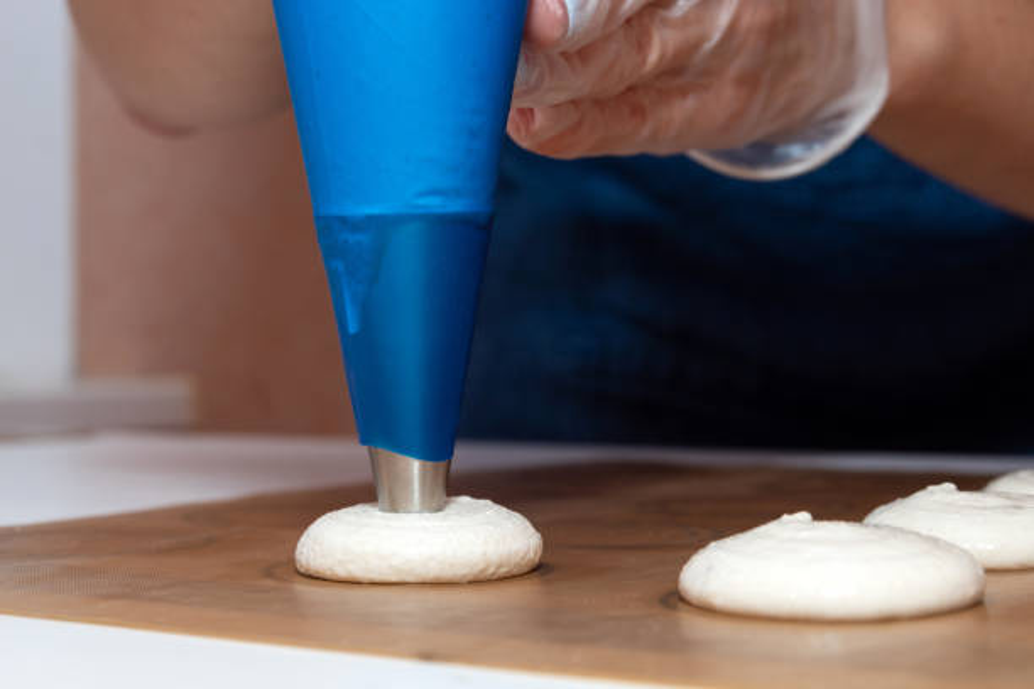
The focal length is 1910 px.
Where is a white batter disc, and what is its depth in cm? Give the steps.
Position in the image: (832, 573)
Endpoints: (683, 569), (980, 573)
Size in pixels = sqrt((980 - 683)^2 + (573 - 569)^2) = 297 px
Real size: about 4.5 cm
Depth = focal length * real size / size in pixels = 1910 * 4.5 / 297 = 28.9 cm
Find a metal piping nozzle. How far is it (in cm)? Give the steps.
Position in the image: (408, 482)
Endpoints: (370, 465), (445, 493)
Size in pixels = sqrt((445 - 370)^2 + (493 - 465)^2) = 80 px
Real size: about 1.4 cm
Depth = focal length * real size / size in pixels = 1910 * 1.4 / 80 = 33.4 cm
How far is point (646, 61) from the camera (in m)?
0.412
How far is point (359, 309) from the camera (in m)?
0.330
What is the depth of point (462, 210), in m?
0.325
